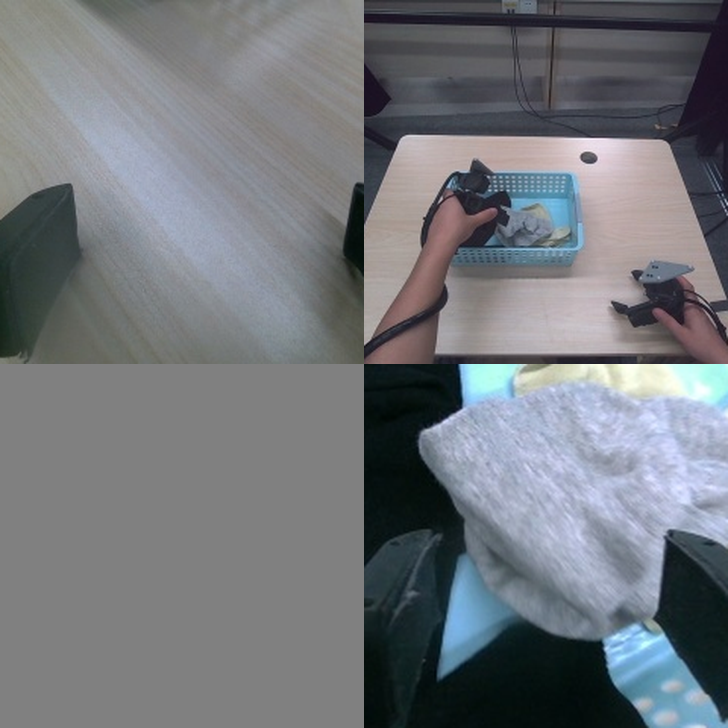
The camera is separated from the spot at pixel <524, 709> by 0.164 metres.
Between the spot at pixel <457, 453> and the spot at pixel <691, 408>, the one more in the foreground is the spot at pixel <457, 453>.
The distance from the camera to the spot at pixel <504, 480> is 0.142 metres.
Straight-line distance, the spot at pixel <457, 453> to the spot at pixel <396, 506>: 0.035 metres.
